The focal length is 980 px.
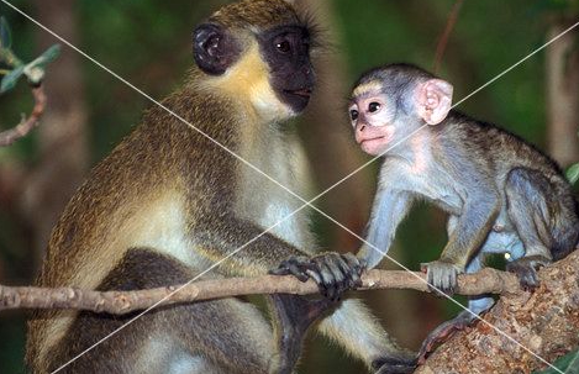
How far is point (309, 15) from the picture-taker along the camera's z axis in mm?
4800

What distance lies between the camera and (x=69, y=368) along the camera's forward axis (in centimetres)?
375

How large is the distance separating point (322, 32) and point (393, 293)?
3.99m

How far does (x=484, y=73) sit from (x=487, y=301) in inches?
259

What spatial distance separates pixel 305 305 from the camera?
3.72 m

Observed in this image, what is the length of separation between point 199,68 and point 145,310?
1801 millimetres

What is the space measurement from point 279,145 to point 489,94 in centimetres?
568

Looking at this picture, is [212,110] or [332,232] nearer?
[212,110]

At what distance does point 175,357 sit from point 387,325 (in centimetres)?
440

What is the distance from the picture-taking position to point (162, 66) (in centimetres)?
702

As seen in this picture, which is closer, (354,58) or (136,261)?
(136,261)

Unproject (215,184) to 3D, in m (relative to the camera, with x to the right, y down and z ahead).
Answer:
(-0.31, -0.01, 4.03)

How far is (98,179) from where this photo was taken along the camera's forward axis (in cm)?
419

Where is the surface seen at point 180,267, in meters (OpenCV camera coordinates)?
(-0.42, 0.31, 3.82)

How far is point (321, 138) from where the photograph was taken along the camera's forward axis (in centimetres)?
828

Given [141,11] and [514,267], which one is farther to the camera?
[141,11]

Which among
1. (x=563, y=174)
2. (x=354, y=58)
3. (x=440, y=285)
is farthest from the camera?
(x=354, y=58)

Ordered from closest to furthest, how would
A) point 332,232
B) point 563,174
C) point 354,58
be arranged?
point 563,174 → point 332,232 → point 354,58

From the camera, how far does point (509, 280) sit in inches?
115

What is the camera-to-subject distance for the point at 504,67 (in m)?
9.15

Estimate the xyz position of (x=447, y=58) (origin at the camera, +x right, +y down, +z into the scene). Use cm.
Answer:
(159, -130, 985)

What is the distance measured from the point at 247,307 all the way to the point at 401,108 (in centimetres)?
98

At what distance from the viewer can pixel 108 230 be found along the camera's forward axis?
4032 mm
